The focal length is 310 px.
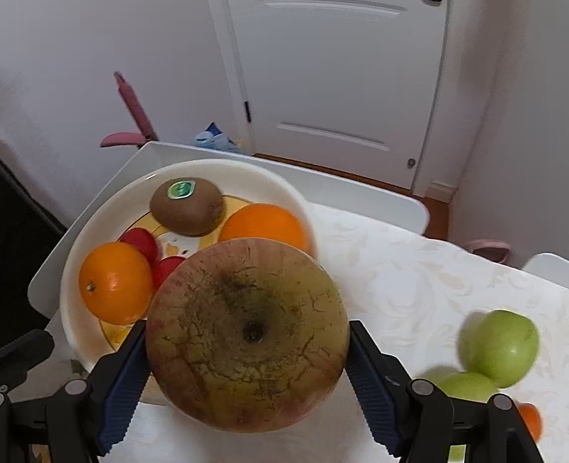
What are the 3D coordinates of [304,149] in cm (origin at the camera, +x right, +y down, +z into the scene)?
(9.4, -36.2, 131.8)

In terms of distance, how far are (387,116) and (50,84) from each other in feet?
3.466

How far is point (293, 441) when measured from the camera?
15.0cm

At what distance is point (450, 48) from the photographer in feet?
2.343

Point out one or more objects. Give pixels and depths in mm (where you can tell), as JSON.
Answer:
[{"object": "small orange fruit", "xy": [531, 420]}, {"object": "large brownish apple", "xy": [246, 335], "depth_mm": 82}, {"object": "white door", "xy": [335, 57], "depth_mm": 919}]

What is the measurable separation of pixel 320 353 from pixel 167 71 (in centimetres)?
97.1

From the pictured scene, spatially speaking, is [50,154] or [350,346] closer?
[350,346]

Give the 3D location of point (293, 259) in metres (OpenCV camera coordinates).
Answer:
(0.003, 0.009, 0.099)

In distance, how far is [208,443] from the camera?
0.149 m

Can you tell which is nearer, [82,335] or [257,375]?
[257,375]

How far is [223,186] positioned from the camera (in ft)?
0.833

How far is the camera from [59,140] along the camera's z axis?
0.539 m

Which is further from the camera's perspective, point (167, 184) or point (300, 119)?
point (300, 119)

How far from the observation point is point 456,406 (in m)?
0.065

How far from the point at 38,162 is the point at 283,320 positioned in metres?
0.705

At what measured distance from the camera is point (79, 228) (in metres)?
0.218

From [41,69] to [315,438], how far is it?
2.514ft

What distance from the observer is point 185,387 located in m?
0.074
